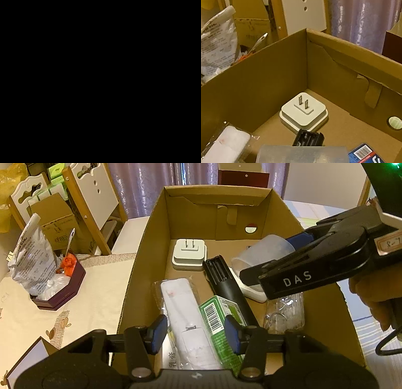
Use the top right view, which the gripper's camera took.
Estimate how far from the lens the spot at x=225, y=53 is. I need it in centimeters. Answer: Depth: 89.8 cm.
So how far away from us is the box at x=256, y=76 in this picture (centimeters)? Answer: Approximately 26.3 cm.
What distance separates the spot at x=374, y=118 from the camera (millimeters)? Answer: That's 289 mm.
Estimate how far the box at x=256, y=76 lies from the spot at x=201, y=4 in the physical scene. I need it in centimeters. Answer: Roughly 117.9 cm.
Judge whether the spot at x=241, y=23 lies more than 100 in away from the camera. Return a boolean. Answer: false
